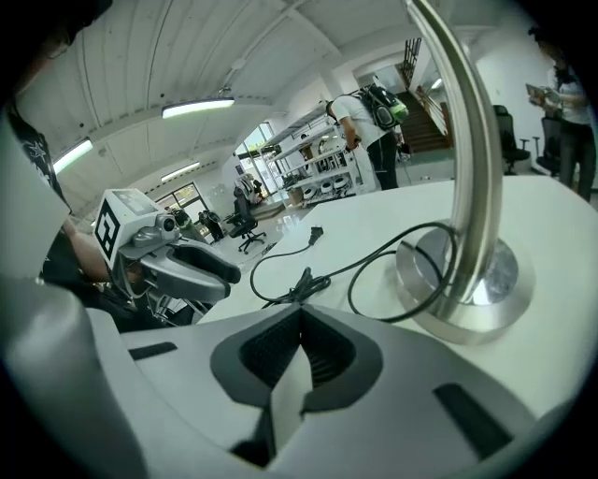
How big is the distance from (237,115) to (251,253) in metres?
3.38

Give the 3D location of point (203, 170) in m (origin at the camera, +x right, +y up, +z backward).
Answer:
(-3.708, 2.492, -4.461)

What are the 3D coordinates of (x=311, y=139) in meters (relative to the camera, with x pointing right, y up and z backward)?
(0.226, 2.025, -2.628)

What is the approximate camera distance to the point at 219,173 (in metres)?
4.84

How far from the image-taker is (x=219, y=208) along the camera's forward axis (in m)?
4.91

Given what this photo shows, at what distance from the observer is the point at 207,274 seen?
5.23 inches

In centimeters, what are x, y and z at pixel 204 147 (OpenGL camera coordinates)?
(-284.1, 261.5, -326.6)

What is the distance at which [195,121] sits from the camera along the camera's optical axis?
204.7 cm

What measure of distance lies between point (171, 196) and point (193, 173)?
1192mm

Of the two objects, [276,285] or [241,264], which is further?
[241,264]

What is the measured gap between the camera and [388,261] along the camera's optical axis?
6.71 inches

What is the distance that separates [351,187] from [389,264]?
9.240 feet

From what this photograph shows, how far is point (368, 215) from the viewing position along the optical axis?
0.29 meters

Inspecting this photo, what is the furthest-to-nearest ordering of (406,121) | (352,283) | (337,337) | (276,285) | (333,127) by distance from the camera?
(406,121), (333,127), (276,285), (352,283), (337,337)

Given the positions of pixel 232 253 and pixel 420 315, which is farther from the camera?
pixel 232 253

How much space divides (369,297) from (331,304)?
1.80 inches

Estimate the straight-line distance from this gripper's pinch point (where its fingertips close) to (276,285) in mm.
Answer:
136

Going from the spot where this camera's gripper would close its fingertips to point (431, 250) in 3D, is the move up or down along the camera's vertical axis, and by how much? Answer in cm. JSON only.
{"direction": "up", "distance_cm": 3.9}

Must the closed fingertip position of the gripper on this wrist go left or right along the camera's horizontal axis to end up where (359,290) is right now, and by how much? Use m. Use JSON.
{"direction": "right", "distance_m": 0.077}

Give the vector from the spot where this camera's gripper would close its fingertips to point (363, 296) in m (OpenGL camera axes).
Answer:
(0.079, -0.016, -0.042)

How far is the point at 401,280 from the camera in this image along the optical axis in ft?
0.38

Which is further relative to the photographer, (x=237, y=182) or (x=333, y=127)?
(x=237, y=182)

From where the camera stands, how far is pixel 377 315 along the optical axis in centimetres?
12.1

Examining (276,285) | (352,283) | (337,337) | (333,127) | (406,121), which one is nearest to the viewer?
(337,337)

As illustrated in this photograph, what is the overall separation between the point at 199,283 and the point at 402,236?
22.9 centimetres

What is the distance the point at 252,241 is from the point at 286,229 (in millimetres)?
850

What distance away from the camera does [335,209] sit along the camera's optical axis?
41.4 centimetres
